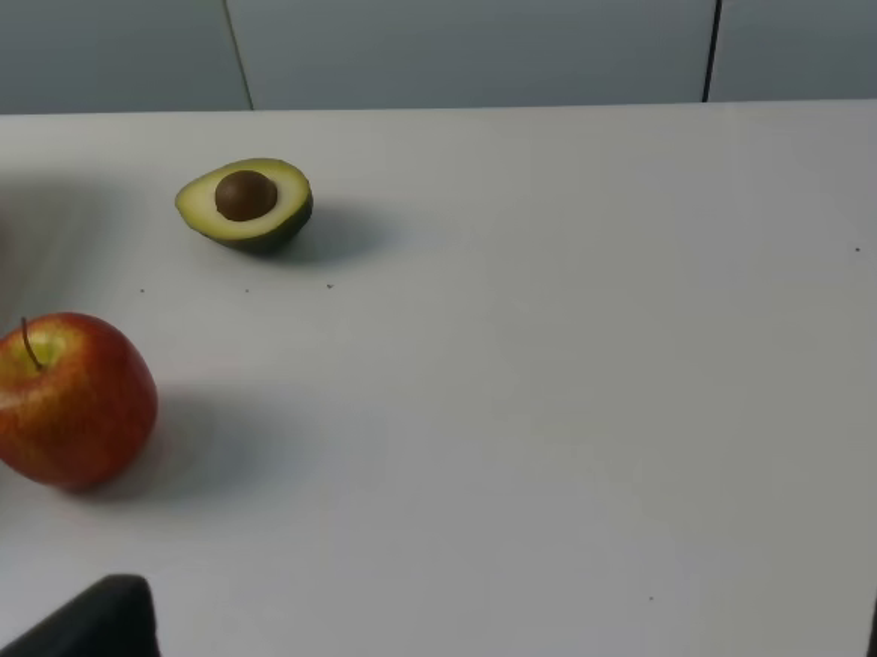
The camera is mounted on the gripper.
The gripper's remaining advance to be level with the apple located at (79, 392) is 0.29m.
Horizontally, the apple located at (79, 392) is offset from the gripper to the left.
